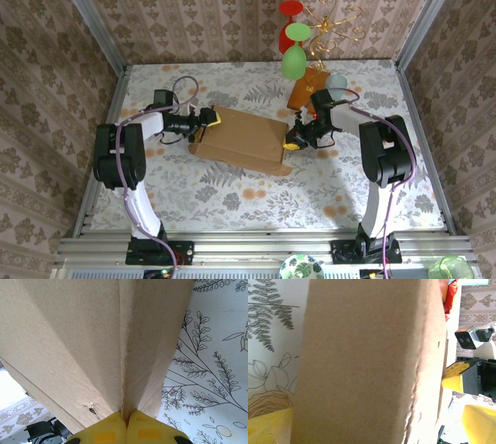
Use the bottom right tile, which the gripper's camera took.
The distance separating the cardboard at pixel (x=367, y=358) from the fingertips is 1.9 in.
